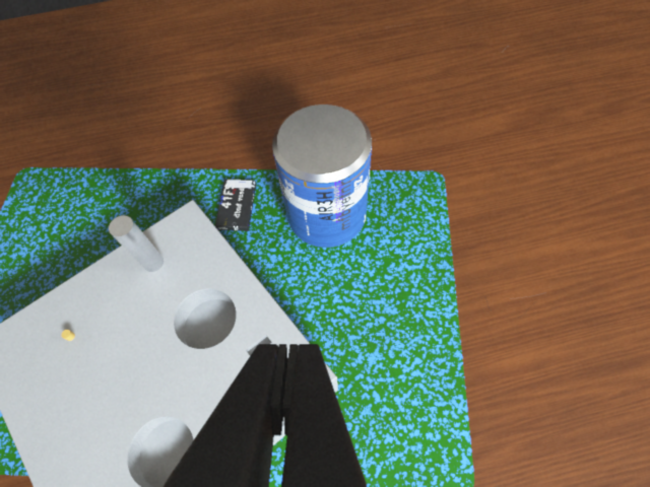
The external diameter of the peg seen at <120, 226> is 1.6 centimeters.
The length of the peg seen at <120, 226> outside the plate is 5.8 centimeters.
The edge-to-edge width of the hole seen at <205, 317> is 4.6 centimeters.
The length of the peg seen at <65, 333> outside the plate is 0.7 centimeters.
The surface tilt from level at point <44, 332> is 0°.
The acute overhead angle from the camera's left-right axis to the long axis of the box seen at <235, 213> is 86°.
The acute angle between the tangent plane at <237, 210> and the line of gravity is 90°.
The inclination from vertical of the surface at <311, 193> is 0°.
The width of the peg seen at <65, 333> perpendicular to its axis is 0.6 centimeters.
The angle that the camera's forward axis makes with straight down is 27°.
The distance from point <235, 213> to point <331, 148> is 13.9 centimeters.
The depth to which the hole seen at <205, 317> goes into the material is 2.4 centimeters.
